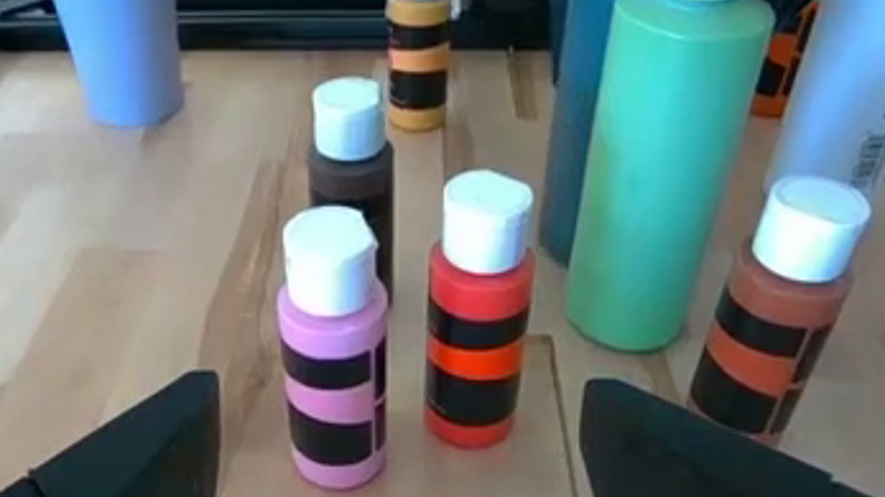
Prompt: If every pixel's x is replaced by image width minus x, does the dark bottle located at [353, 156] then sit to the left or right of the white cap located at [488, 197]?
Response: Right

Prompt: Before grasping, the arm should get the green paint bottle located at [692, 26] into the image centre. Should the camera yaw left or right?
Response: Right

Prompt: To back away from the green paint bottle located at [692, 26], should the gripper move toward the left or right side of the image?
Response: Left

